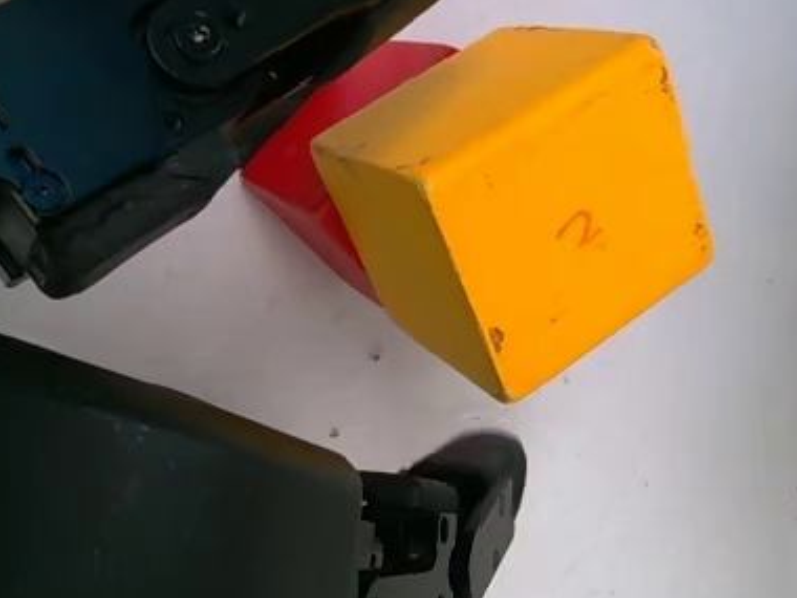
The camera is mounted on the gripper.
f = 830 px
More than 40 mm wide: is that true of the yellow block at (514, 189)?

Yes

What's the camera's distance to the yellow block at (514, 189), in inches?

5.0 in

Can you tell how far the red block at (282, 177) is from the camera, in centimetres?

19.5 cm

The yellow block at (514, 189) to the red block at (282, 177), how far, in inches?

3.0 in

